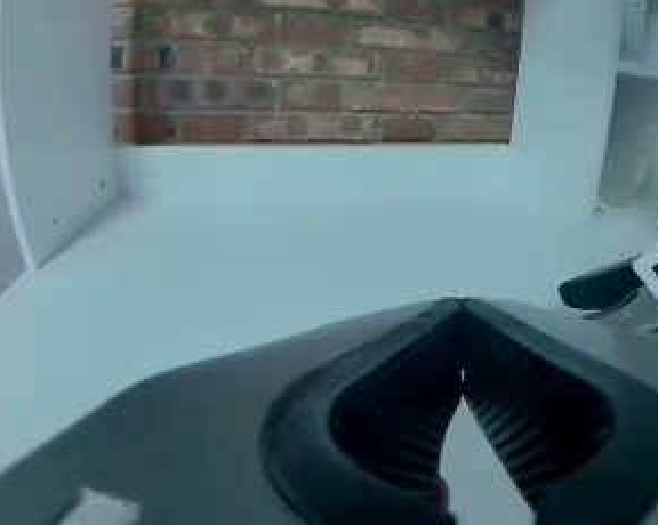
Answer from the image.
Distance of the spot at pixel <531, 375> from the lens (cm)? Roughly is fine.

8 cm

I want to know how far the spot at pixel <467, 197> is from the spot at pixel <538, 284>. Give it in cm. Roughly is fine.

27 cm

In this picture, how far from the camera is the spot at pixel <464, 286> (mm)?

357 mm

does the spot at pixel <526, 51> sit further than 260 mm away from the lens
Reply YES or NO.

YES

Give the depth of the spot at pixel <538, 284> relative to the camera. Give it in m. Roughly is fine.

0.34 m

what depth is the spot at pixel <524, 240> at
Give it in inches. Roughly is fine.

17 in

